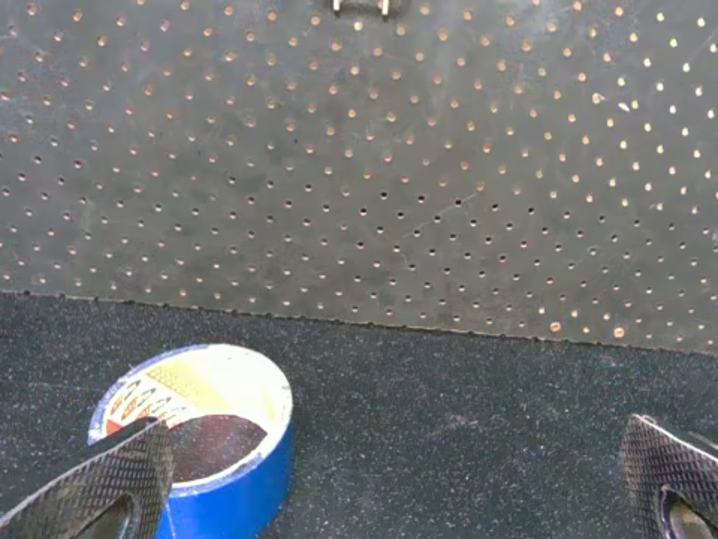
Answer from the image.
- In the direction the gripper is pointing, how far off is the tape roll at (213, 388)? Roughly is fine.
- Approx. 14 centimeters
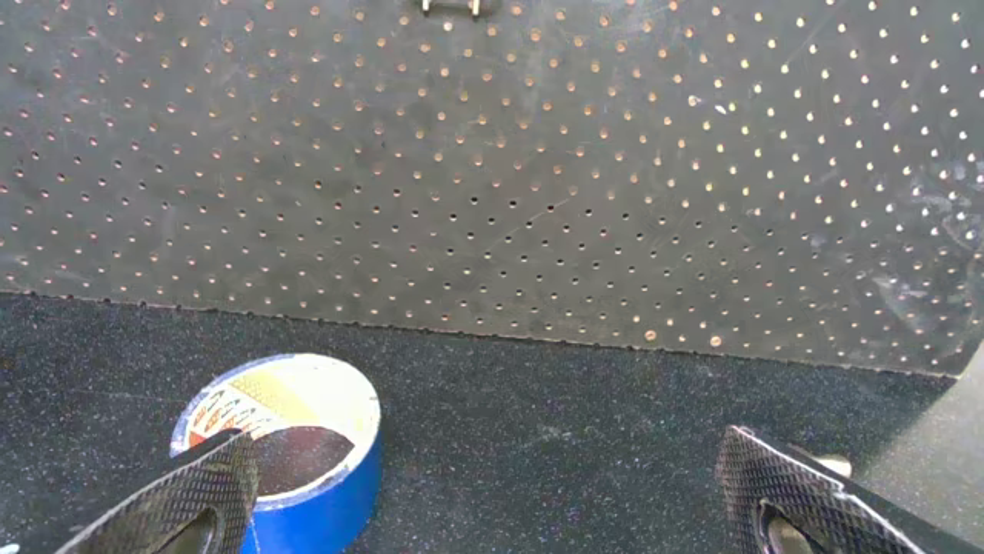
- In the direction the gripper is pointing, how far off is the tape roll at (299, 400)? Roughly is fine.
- Approx. 14 centimeters
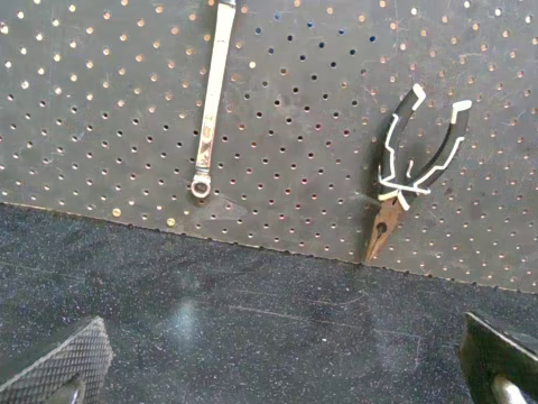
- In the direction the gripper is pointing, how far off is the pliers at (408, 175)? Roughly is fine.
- Approx. 25 centimeters
